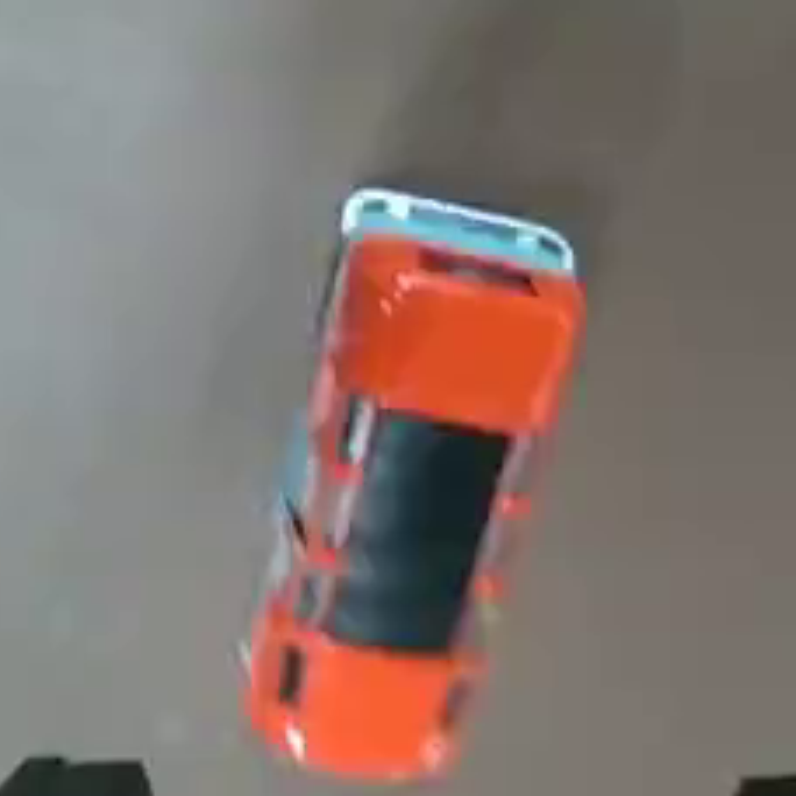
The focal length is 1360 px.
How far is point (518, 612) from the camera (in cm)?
33.3
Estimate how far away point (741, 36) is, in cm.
29.9
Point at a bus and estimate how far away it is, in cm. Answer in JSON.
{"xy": [413, 487], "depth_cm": 26.5}
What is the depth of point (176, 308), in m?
0.297
